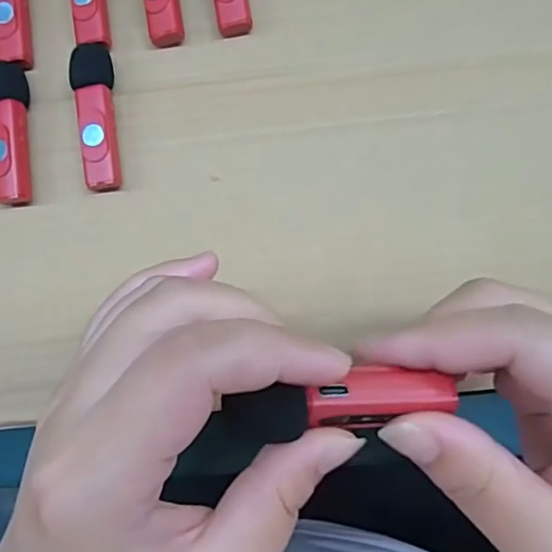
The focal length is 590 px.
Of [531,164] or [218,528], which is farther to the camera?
[531,164]

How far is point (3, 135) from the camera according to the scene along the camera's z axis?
0.248 metres

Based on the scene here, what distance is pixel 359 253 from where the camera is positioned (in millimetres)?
273

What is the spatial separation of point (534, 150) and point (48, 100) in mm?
226

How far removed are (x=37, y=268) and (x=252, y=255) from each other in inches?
3.90

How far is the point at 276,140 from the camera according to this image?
27.3 cm

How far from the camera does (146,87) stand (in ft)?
0.889

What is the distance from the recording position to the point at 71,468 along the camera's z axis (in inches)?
4.97

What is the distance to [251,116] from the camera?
273 mm

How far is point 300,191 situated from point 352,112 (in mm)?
44

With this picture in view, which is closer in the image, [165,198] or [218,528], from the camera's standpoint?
[218,528]

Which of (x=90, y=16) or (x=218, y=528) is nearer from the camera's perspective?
(x=218, y=528)

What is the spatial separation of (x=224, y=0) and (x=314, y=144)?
0.253ft

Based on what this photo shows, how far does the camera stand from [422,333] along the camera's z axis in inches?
6.63

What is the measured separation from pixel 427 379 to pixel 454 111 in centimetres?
15.5

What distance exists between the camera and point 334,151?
27.5cm

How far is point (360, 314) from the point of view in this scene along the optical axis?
26.9cm

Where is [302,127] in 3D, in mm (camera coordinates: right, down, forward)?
(12, -69, 275)

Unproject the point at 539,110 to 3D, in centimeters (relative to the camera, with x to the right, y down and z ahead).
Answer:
(11.8, -7.6, 28.3)

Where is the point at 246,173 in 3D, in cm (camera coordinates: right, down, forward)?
(-1.4, -4.7, 27.0)

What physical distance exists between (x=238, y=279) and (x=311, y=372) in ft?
0.398
